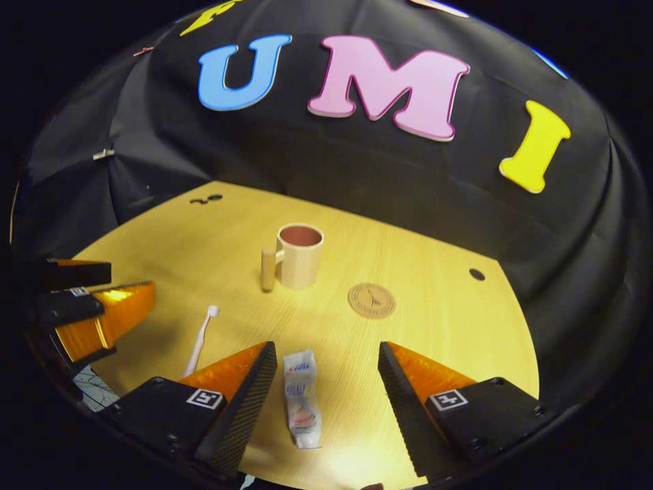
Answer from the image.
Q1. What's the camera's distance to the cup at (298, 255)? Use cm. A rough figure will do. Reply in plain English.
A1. The distance from the camera to the cup at (298, 255) is 34 centimetres.

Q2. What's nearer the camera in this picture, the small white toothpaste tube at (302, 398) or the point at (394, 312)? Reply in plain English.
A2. Depth-wise, of the small white toothpaste tube at (302, 398) and the point at (394, 312), the nearer is the small white toothpaste tube at (302, 398).

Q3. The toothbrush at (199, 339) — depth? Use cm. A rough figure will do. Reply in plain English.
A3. The camera is separated from the toothbrush at (199, 339) by 25 centimetres.

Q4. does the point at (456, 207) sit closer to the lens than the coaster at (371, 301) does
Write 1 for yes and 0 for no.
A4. 0

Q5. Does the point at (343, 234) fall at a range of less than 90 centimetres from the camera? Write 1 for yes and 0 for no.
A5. 1

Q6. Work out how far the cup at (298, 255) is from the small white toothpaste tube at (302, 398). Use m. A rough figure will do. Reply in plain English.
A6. The segment joining the cup at (298, 255) and the small white toothpaste tube at (302, 398) has a length of 0.24 metres.

